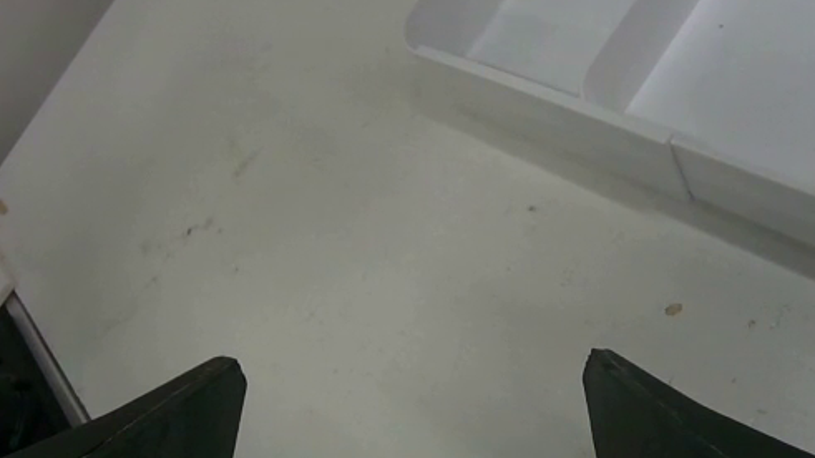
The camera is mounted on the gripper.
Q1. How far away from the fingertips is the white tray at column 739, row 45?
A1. 18.0 cm

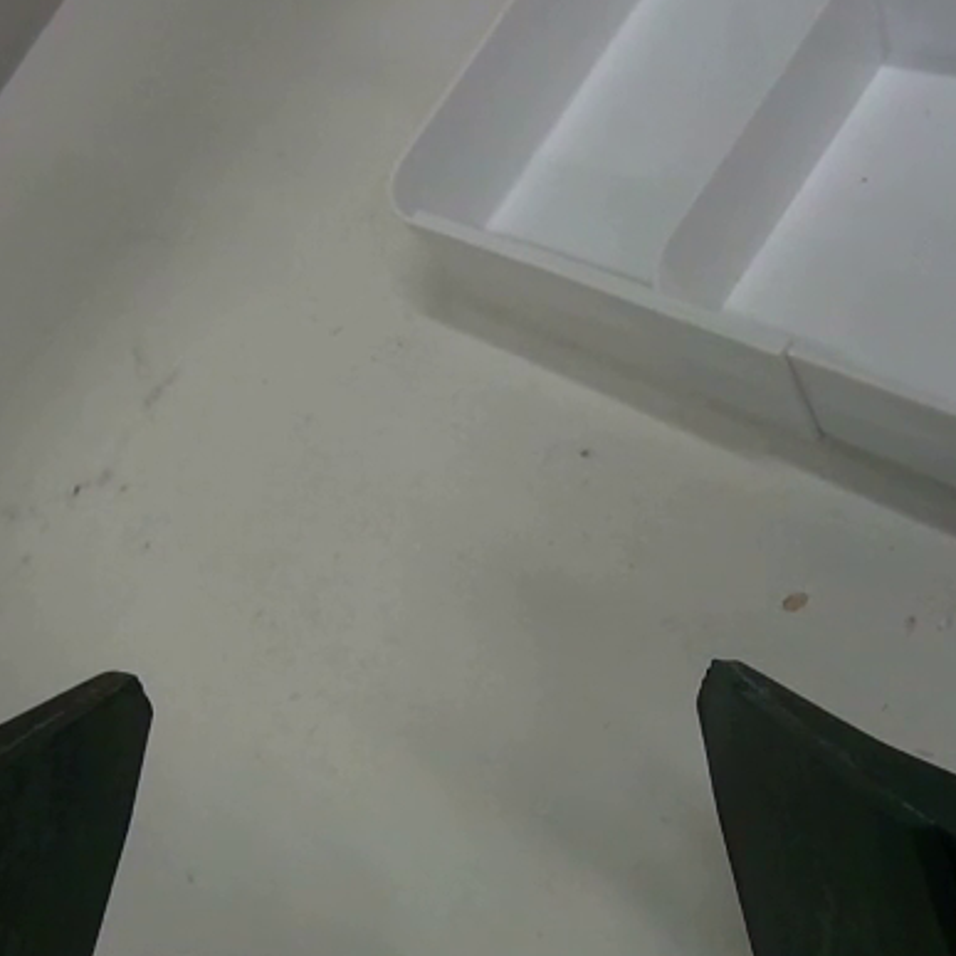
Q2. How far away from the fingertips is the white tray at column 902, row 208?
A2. 17.8 cm

